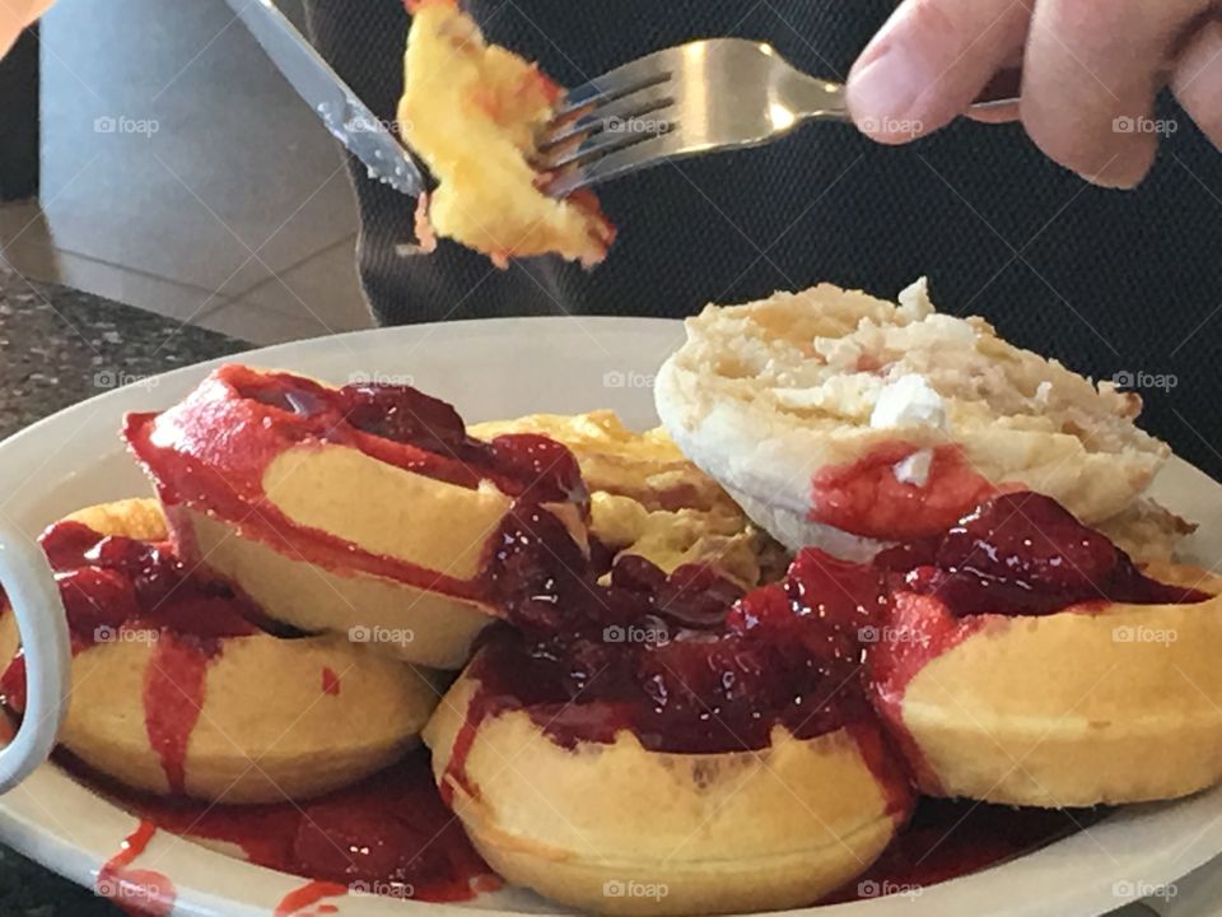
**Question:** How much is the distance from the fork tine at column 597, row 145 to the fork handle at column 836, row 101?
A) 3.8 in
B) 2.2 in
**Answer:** B) 2.2 in

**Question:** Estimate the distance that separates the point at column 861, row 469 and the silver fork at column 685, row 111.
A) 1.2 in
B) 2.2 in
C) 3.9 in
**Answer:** C) 3.9 in

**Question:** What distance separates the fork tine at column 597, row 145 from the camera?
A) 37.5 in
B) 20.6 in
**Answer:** B) 20.6 in

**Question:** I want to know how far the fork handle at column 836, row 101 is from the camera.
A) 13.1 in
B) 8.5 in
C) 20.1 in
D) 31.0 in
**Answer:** C) 20.1 in

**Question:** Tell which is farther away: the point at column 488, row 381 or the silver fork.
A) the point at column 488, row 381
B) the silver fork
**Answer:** A) the point at column 488, row 381

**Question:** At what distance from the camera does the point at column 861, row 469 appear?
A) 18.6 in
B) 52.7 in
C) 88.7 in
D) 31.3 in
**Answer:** A) 18.6 in

